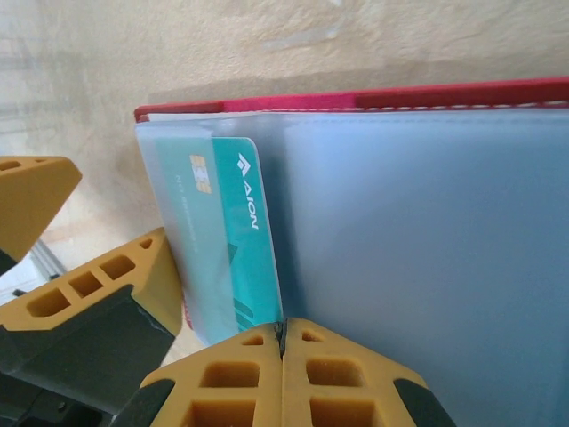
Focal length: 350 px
depth of the teal card at (233, 240) relative to the open red wallet at (400, 97), how much more -> 3.6 cm
camera to the surface at (43, 61) distance pls -> 23.2 cm
Which is closer to the camera if you compare the surface at (179, 368) and the surface at (29, 244)? -> the surface at (179, 368)
Find the distance between the surface at (198, 368) and the camera. -> 6.7 cm
the camera and the surface at (430, 84) more than 4 cm apart? Write 1 for yes and 0 for no. -> 1
Is the surface at (395, 289) more than 10 cm from where the picture was taken? Write 1 for yes and 0 for no. -> 0
